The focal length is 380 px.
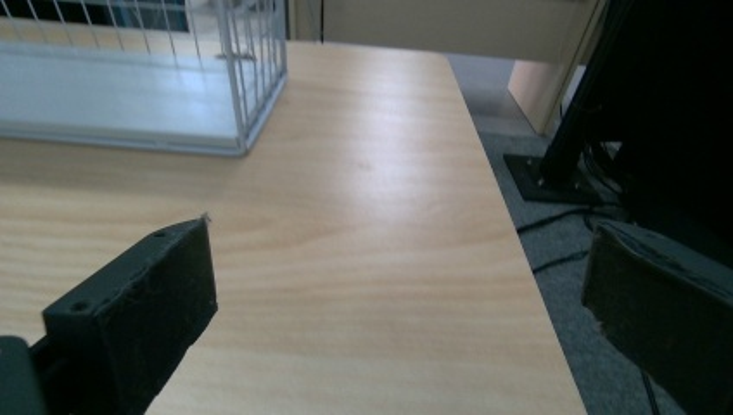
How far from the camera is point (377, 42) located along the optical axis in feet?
5.285

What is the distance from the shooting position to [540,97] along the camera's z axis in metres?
1.896

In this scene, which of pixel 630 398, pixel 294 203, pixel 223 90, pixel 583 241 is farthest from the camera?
pixel 583 241

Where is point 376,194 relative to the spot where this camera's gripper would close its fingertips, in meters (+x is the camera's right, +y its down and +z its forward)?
(-0.002, -0.015, 0.136)

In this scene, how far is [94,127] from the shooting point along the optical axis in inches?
10.24

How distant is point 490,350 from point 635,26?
1280mm

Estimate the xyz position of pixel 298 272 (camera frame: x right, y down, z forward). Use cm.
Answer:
(-3.5, 3.4, 19.5)

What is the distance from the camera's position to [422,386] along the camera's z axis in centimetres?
15.4

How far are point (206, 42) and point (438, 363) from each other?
1.444 feet

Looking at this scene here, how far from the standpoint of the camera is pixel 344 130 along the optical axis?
1.026 feet

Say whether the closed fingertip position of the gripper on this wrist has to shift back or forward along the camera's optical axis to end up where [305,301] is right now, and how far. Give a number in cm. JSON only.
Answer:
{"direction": "forward", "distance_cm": 6.9}

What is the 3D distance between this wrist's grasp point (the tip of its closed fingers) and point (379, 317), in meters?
0.080

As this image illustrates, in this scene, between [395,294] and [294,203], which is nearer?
[395,294]

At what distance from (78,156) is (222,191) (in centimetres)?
11.0

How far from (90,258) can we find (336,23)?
157.2 cm

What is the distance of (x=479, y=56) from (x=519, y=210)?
2.409 ft

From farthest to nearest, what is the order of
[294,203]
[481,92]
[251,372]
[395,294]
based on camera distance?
1. [481,92]
2. [294,203]
3. [395,294]
4. [251,372]

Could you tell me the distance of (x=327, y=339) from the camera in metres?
0.167

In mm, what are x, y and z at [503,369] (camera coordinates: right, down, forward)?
(60, 70, 162)

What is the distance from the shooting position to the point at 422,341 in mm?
169

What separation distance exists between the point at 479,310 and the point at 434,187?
98 millimetres

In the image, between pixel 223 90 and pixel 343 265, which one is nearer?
pixel 343 265

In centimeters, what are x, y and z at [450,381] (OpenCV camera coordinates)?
(3.5, 7.3, 15.6)

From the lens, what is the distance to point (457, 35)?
5.249 ft

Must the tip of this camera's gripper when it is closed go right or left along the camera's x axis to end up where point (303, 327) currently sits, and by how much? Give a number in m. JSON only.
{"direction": "left", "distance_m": 0.037}

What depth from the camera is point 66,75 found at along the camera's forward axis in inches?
12.63

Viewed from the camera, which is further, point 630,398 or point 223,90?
point 630,398
